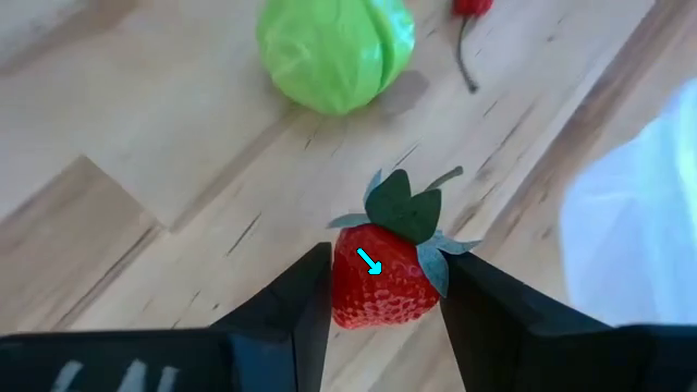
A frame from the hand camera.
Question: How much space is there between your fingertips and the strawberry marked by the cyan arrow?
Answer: 1.6 cm

